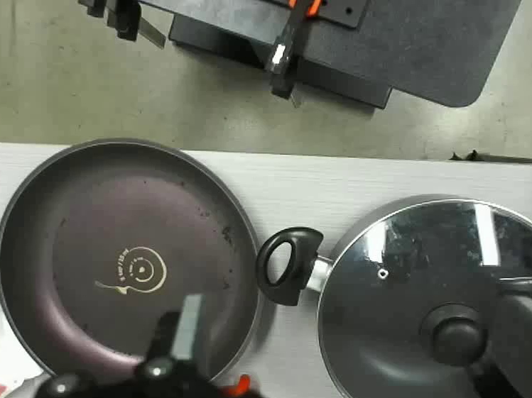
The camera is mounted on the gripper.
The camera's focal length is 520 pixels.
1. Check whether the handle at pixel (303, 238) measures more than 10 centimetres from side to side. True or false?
false
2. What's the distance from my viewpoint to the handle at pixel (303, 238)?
53.2 centimetres
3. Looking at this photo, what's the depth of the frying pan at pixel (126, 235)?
63.0 centimetres
